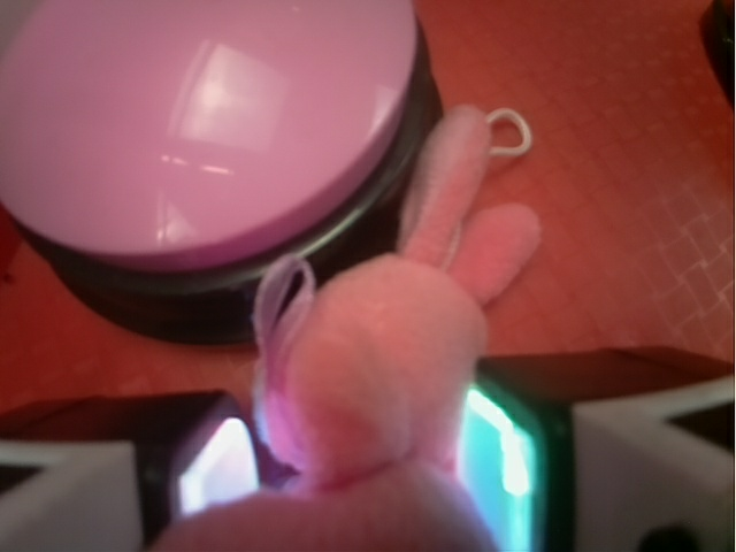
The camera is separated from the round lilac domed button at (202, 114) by 5.0 centimetres.
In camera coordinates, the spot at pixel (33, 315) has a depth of 7.6 centimetres.
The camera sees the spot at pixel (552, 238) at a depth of 7.7 centimetres.
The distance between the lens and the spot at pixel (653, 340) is 7.1 centimetres.
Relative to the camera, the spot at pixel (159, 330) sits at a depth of 6.6 centimetres.
